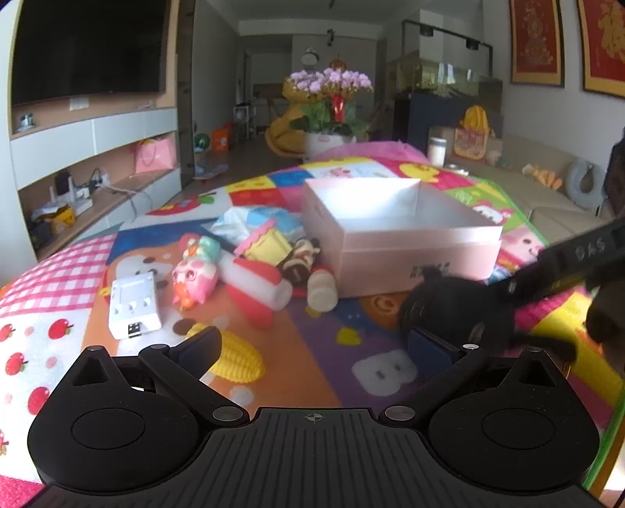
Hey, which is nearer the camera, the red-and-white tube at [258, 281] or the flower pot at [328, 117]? red-and-white tube
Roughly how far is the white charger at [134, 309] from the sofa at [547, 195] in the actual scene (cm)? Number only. 174.6
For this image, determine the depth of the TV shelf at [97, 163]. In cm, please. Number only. 144.7
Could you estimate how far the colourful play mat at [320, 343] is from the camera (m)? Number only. 0.223
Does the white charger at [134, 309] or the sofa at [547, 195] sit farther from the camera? sofa
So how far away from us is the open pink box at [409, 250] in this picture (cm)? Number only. 26.2
